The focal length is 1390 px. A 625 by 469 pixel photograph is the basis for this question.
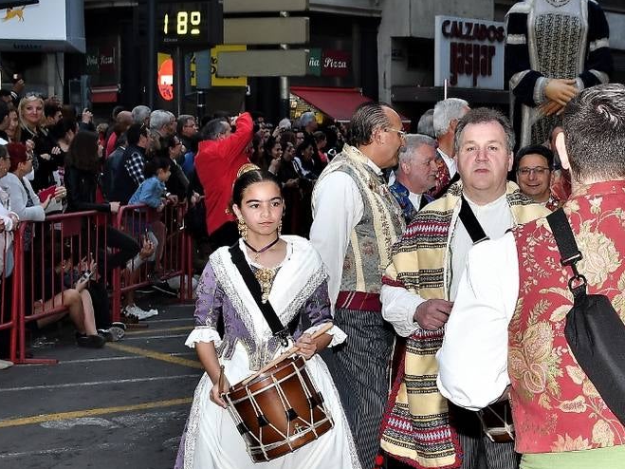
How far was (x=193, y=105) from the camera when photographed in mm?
22403

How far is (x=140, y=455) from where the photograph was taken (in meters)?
7.99

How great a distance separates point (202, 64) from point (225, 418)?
68.4 ft

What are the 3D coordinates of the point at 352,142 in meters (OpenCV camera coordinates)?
(0.19, -0.43, 6.51)

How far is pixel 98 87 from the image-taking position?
33.2 metres

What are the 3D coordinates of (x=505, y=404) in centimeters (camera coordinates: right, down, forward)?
(64, 56, 455)

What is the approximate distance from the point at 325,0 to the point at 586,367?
30.1 metres

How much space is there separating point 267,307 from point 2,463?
3.10 meters

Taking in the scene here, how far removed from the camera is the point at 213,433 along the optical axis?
5294 mm

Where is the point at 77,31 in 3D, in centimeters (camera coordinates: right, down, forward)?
(-468, -404, 2792)

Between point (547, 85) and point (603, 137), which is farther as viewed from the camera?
point (547, 85)

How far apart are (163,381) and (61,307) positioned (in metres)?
2.05

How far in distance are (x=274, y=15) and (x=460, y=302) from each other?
53.3 feet

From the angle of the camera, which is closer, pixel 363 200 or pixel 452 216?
pixel 452 216

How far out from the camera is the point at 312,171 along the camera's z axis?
19.1 m

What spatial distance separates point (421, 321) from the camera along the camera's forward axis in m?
4.83

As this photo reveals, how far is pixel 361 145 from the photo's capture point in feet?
21.2

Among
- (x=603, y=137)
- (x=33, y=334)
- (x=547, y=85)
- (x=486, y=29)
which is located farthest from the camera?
(x=486, y=29)

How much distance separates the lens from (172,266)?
1542cm

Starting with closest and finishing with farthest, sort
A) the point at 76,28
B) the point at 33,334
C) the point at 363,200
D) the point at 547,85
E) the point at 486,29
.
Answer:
the point at 363,200, the point at 547,85, the point at 33,334, the point at 76,28, the point at 486,29

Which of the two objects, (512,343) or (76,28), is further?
(76,28)

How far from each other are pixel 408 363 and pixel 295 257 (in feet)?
2.15

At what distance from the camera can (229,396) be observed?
502cm
